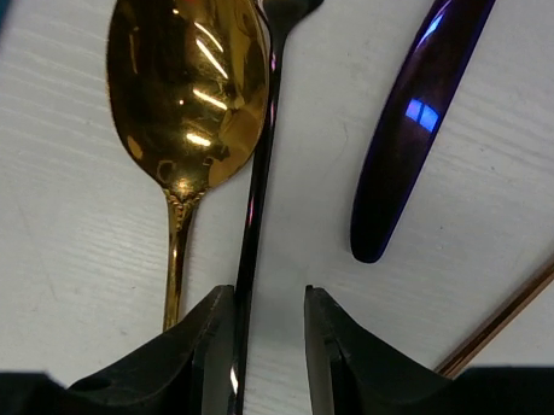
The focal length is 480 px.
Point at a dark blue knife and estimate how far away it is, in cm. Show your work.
Pixel: (429, 112)
Edges: (394, 82), (448, 106)
Size in the image = sqrt((448 - 394)^2 + (106 - 82)^2) = 59 px
Actual size: about 1.6 cm
Distance = focal length * actual size / size in the image = 480 * 1.6 / 59 = 13.0 cm
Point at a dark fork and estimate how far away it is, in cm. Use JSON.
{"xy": [262, 151], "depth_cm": 13.9}
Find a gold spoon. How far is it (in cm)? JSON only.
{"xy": [188, 64], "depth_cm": 12.7}
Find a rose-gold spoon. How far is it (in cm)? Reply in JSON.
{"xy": [548, 275], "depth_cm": 15.0}
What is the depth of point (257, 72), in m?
0.13
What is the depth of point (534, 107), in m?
0.14
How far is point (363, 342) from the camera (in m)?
0.10
